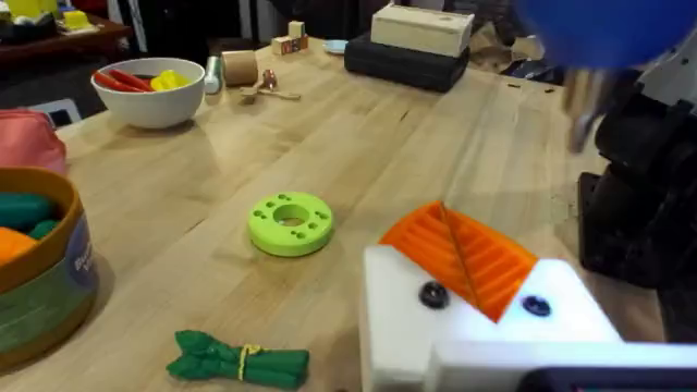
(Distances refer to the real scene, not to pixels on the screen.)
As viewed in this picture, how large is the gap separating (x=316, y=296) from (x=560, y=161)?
0.435 metres

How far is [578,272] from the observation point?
0.403m

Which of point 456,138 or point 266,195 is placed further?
point 456,138

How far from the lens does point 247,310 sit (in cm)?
33.9

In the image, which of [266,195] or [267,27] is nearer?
[266,195]

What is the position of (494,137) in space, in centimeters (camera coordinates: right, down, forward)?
(23.9, -9.9, 63.3)

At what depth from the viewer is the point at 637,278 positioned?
1.280 feet

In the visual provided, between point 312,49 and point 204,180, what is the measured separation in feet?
1.948

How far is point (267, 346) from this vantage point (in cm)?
31.3

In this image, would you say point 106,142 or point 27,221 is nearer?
point 27,221

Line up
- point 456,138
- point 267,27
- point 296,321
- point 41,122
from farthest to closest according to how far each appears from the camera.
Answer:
1. point 267,27
2. point 456,138
3. point 41,122
4. point 296,321

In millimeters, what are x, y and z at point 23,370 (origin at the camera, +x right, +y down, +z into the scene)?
(-233, 123, 286)

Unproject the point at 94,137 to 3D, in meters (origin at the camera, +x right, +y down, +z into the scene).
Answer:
(-0.357, -0.088, 0.563)

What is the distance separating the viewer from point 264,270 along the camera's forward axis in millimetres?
377

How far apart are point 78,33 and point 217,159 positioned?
1188mm

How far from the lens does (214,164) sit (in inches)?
20.55

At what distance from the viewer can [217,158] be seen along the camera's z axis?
0.538 meters

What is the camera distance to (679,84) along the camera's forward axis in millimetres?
330

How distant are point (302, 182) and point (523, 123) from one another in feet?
1.368

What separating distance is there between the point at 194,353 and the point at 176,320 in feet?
0.167

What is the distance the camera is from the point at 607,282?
395mm

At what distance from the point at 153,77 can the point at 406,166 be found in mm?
427

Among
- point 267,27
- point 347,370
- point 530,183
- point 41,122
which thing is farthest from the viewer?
point 267,27
